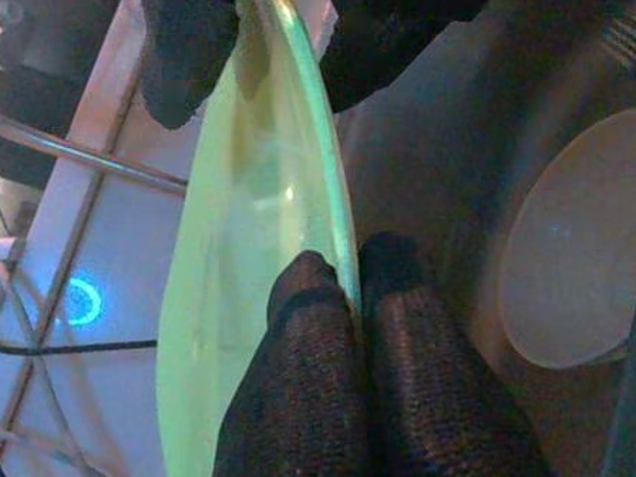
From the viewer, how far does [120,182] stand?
54.5 centimetres

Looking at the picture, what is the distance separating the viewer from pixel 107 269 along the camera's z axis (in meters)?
0.54

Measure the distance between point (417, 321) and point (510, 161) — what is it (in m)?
0.49

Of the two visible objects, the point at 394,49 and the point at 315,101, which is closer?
the point at 315,101

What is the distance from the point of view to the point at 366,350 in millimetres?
77

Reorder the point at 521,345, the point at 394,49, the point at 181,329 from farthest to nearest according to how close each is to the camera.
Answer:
the point at 521,345 > the point at 181,329 > the point at 394,49

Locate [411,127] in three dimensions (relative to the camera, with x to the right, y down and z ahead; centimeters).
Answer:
(8.5, -10.1, 52.3)

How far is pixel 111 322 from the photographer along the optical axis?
0.54 meters

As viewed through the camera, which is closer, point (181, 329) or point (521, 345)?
point (181, 329)

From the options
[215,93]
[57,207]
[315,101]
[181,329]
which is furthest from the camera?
[57,207]

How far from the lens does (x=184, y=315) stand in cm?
25.7

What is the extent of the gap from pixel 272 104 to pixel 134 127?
0.44 metres

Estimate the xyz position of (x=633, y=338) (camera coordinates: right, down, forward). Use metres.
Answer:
(0.078, 0.025, 0.143)

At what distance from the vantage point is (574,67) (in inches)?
19.17

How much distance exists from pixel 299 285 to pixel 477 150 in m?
0.48

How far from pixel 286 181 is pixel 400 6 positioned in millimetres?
55

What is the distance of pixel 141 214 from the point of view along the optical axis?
0.55 metres

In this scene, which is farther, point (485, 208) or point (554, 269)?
point (485, 208)

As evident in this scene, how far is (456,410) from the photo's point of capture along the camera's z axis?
0.06 m

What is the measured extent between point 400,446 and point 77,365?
1.733 feet

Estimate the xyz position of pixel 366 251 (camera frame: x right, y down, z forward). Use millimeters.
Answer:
(8, 2, 92)

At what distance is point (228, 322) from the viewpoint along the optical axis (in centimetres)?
21.1

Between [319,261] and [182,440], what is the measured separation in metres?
0.19
